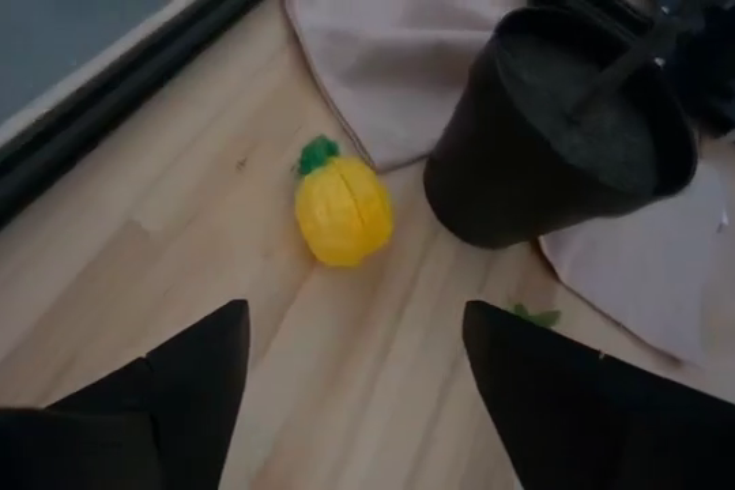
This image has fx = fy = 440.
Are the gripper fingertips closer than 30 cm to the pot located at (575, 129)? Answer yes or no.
yes
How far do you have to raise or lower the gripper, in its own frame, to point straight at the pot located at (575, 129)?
3.7 cm up
